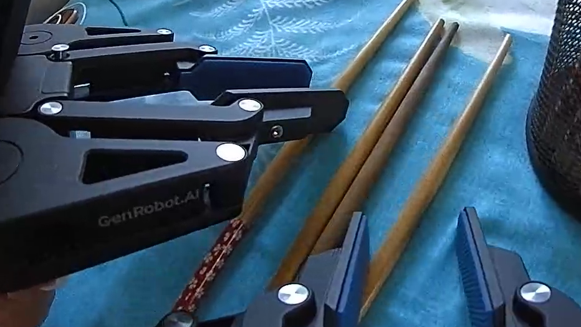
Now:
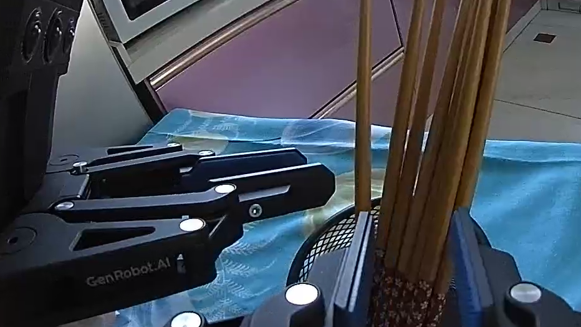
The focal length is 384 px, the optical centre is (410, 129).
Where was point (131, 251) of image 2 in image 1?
on the gripper
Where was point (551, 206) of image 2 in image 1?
out of view
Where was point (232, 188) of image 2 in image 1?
moved
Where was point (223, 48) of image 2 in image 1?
out of view
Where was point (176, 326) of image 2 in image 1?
on the gripper
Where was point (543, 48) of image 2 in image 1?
out of view
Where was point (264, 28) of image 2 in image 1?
out of view
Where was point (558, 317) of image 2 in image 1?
on the gripper
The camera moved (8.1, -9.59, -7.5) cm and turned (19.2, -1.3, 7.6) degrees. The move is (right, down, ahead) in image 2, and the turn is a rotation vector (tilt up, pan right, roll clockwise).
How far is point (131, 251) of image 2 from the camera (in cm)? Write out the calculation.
In image 1: it moves with the camera, so can't triangulate
Depth ≈ 7.4 cm
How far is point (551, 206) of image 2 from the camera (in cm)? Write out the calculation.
In image 1: out of view, so can't triangulate
Depth ≈ 26.3 cm
